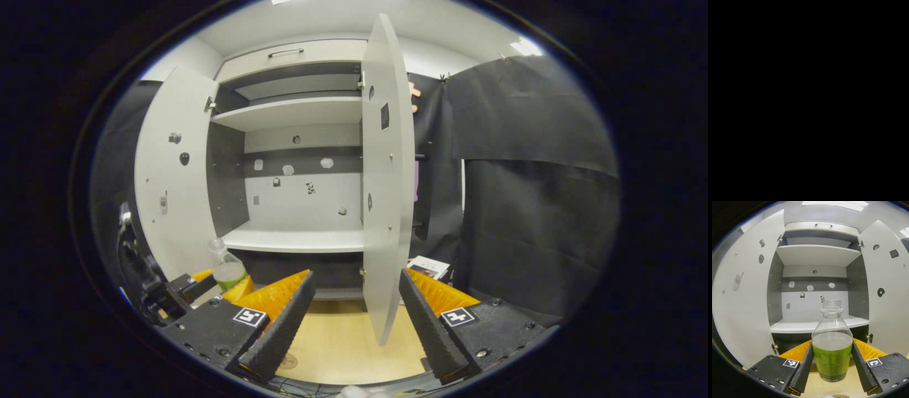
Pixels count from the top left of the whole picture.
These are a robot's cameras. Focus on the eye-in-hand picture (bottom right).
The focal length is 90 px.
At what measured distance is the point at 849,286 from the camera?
0.583m

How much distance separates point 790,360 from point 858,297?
50.3cm

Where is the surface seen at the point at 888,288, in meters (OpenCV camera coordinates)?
(0.276, -0.048, 0.221)

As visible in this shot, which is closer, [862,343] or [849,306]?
[862,343]

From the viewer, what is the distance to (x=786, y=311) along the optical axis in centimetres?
58.6

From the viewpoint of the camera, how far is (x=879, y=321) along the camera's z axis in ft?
0.885

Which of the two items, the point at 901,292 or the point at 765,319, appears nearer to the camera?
the point at 901,292

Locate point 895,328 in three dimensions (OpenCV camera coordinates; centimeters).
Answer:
(28.2, 11.9, 17.7)

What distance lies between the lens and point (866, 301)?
374mm

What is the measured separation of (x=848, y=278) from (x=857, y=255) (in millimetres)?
220

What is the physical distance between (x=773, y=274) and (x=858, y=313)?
545 mm

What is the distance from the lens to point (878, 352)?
0.064 metres

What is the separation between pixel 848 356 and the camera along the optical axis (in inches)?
3.72

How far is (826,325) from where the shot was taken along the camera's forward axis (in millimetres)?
112

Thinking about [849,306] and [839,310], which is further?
[849,306]

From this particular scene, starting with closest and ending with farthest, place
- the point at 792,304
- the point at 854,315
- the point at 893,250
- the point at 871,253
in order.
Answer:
the point at 893,250 → the point at 871,253 → the point at 854,315 → the point at 792,304

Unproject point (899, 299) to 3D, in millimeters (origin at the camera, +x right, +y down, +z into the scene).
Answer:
(278, 0, 172)

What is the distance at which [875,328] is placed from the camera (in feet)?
0.949

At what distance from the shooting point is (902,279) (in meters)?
0.148

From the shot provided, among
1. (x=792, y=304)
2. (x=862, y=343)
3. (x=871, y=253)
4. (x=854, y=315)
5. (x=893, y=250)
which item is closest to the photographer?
(x=862, y=343)

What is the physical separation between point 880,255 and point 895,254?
8.4cm

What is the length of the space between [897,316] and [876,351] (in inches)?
9.09

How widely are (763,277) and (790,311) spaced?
359mm
